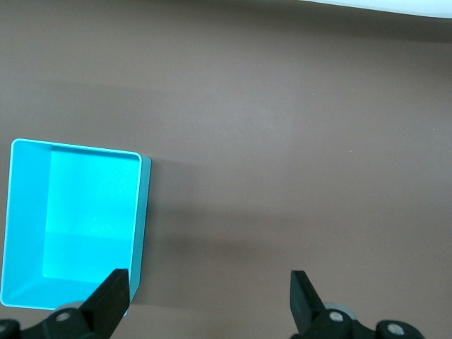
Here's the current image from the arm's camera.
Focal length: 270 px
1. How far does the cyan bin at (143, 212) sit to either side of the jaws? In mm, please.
left 171
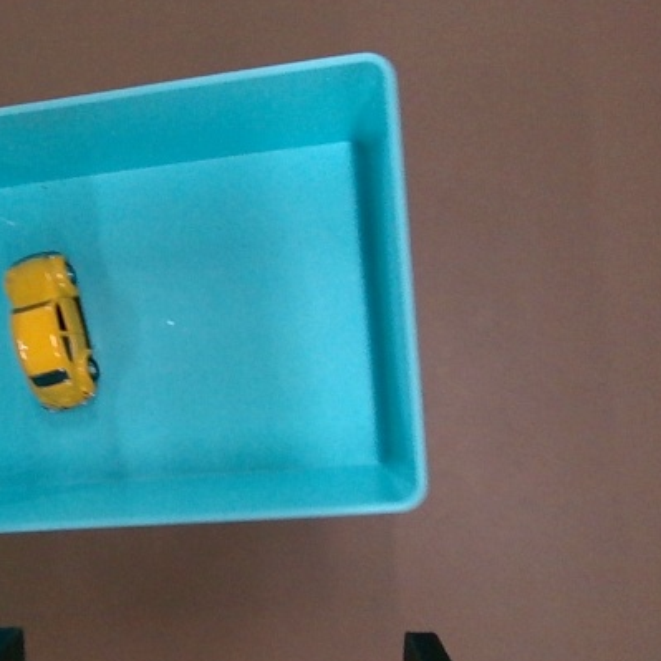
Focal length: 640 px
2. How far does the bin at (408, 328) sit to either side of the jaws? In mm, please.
right 91
